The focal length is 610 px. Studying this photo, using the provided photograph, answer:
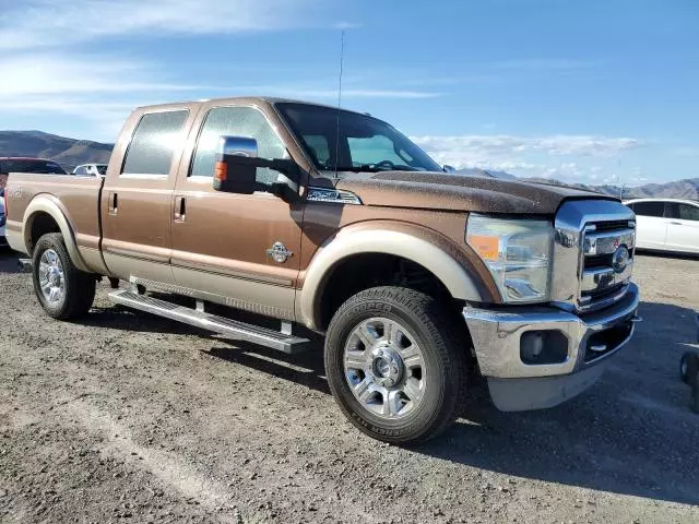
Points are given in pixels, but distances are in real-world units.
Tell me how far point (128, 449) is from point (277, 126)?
7.58 feet

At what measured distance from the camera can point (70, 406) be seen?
12.9 feet

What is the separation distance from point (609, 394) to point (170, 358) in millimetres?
3452

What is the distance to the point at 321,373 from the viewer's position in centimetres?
482

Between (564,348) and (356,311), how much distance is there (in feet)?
3.84

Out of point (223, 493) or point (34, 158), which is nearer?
point (223, 493)

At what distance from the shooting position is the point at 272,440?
354 centimetres

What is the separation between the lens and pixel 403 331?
137 inches

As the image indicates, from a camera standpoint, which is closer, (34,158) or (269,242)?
(269,242)

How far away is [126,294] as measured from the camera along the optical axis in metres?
5.39

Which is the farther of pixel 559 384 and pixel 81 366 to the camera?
pixel 81 366

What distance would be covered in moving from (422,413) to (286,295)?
1229mm

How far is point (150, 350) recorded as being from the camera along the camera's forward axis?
5.22 metres

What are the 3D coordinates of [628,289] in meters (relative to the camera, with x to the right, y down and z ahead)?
(1.90, 0.19, 4.15)

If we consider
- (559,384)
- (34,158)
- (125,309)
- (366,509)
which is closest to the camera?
(366,509)

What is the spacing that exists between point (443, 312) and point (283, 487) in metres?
1.25

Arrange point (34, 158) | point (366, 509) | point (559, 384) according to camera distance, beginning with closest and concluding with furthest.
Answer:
point (366, 509), point (559, 384), point (34, 158)

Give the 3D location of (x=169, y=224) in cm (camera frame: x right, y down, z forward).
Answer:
(-140, -29, 474)

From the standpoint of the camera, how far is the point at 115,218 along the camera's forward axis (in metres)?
5.25

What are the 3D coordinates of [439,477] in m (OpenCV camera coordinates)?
(0.47, 1.13, 3.21)

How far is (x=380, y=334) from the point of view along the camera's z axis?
363 centimetres

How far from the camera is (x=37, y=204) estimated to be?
6.06 m

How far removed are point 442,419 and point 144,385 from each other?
2.22m
